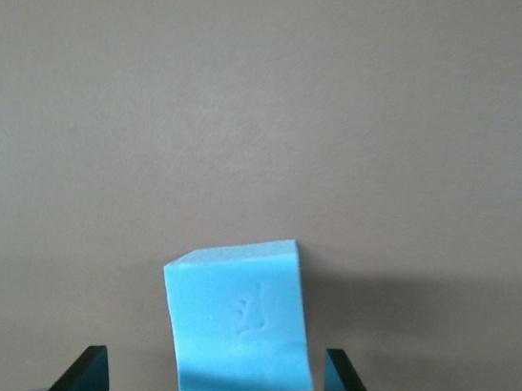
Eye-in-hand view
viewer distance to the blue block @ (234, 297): 148 mm.
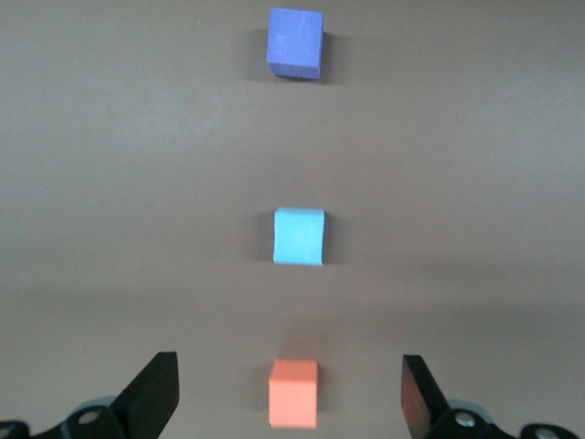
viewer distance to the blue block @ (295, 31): 434 mm.
